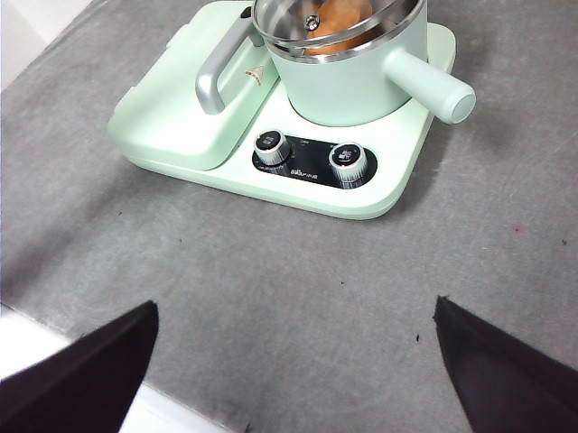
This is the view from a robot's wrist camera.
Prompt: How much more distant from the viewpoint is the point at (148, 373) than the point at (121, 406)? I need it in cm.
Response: 29.0

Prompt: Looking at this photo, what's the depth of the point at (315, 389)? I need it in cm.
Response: 34.2

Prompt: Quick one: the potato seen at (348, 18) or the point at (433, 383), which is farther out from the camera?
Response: potato seen at (348, 18)

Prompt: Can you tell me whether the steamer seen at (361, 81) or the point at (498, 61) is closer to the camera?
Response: steamer seen at (361, 81)

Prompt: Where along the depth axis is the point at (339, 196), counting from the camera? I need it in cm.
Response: 37.8

